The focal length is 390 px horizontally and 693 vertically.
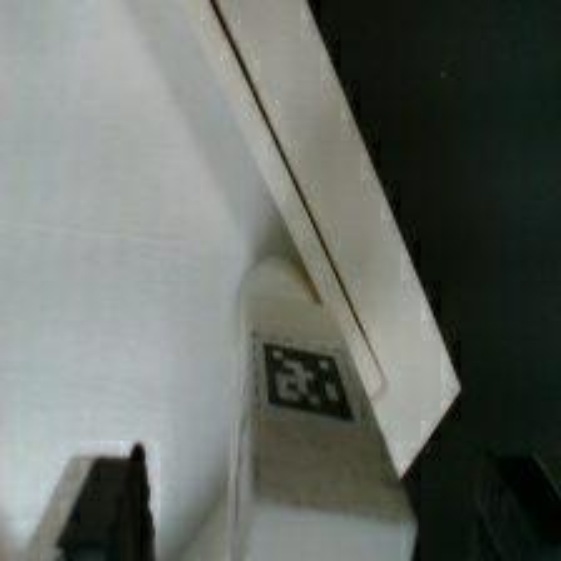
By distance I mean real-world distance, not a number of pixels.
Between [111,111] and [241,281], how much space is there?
5.7cm

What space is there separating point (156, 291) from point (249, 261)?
0.04 metres

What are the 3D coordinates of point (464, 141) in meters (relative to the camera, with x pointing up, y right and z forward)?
(0.031, 0.073, 0.160)

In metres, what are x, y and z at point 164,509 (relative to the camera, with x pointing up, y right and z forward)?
(-0.055, -0.050, 0.166)

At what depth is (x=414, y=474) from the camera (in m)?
0.18

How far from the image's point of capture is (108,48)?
13.6cm

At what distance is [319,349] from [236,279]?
51 mm

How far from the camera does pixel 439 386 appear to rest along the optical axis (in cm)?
14.6

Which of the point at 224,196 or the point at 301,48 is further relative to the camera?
the point at 224,196

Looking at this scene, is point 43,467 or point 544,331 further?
point 544,331

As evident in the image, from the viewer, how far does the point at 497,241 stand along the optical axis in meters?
0.17

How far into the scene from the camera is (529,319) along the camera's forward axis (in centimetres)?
17.7

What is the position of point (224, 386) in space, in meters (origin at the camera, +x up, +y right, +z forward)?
(-0.025, -0.025, 0.161)

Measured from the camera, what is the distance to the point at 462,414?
0.590 ft

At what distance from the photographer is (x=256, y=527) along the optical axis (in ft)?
0.23

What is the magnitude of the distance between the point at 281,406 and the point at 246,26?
65 millimetres

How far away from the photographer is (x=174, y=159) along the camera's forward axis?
145 millimetres

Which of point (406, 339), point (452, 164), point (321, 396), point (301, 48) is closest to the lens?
point (321, 396)

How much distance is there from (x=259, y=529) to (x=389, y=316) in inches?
3.25

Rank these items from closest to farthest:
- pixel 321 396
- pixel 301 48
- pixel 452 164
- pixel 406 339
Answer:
pixel 321 396, pixel 301 48, pixel 406 339, pixel 452 164

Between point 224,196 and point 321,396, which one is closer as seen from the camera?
point 321,396

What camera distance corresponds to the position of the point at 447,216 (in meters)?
0.16

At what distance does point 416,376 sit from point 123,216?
0.367 feet
